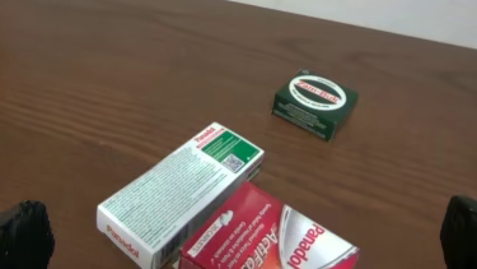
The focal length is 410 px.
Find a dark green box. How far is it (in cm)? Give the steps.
Position in the image: (314, 102)
Edges: (283, 87), (345, 118)
Span in pixels = sqrt((345 - 283)^2 + (118 - 87)^2) = 69 px
True span ≈ 6.5 cm
Depth = focal length * true span / span in pixels = 410 * 6.5 / 69 = 38.6 cm
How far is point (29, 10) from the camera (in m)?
0.530
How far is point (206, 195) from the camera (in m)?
0.279
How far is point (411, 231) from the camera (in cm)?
30.4
